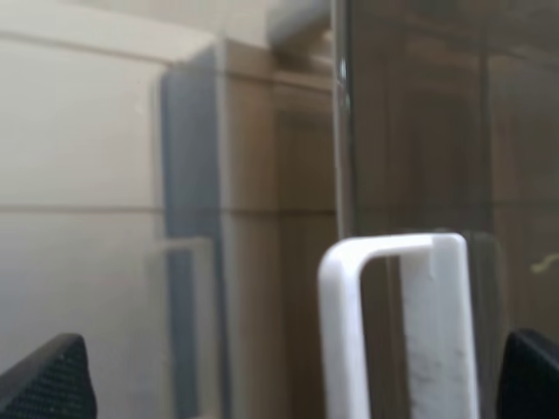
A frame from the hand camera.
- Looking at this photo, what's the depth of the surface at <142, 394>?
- 32.1 cm
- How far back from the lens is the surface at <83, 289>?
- 30.5 cm
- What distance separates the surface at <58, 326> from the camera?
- 29.7 cm
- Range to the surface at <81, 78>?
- 30.3 cm
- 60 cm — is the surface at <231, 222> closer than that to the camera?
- Yes
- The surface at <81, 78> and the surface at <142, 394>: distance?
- 18.9 cm
